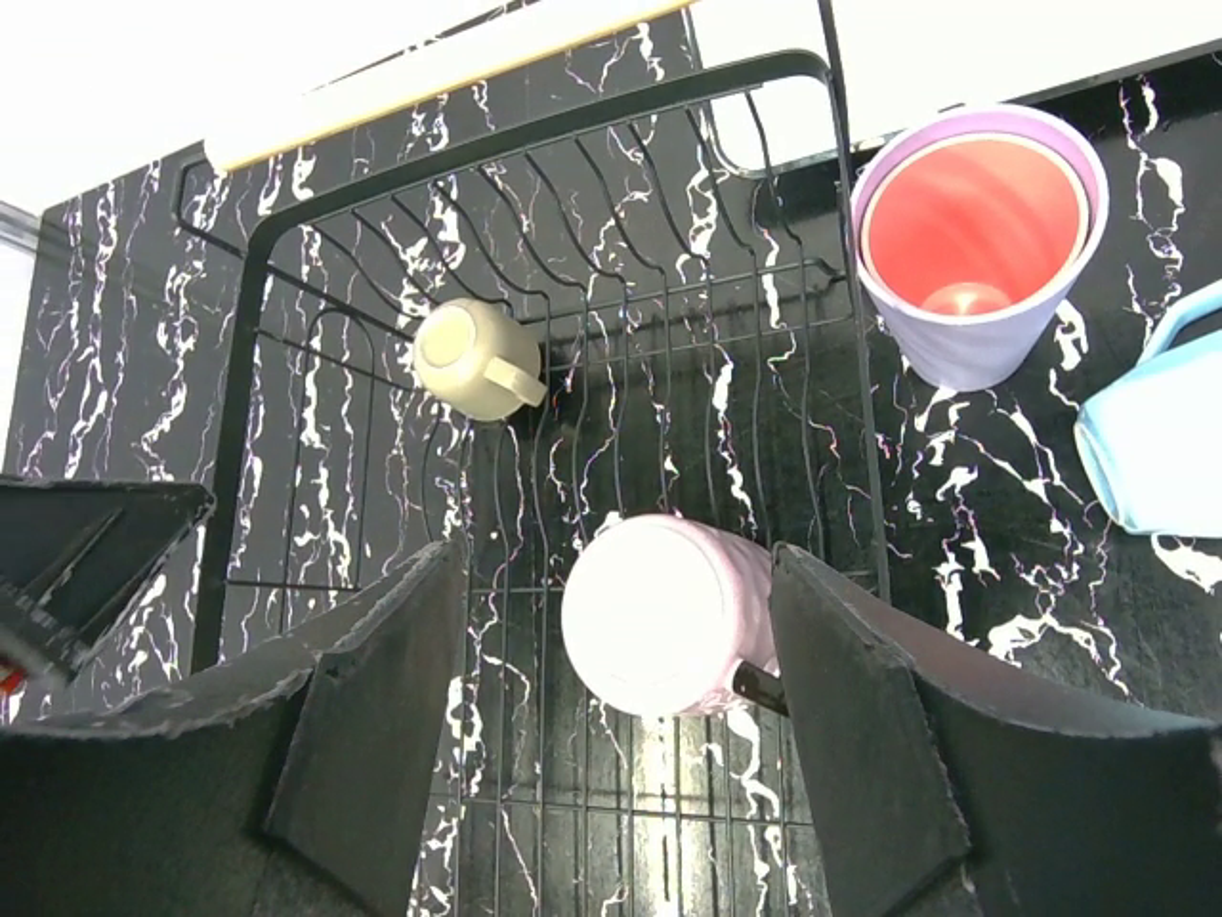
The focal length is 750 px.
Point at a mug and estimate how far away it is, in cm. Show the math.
Pixel: (478, 358)
Opposite edges: (424, 320), (535, 404)
Size in the image = √((535 - 424)² + (404 - 320)²) = 139 px
Real size ≈ 8.1 cm
Depth = focal length × real size / size in the image = 750 × 8.1 / 139 = 43.7 cm
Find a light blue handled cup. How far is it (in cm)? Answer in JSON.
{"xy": [1148, 434], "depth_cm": 28.9}
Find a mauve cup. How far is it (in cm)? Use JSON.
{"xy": [957, 352], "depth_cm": 30.7}
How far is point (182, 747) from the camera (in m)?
0.056
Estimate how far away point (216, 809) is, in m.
0.061
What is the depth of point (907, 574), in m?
0.373
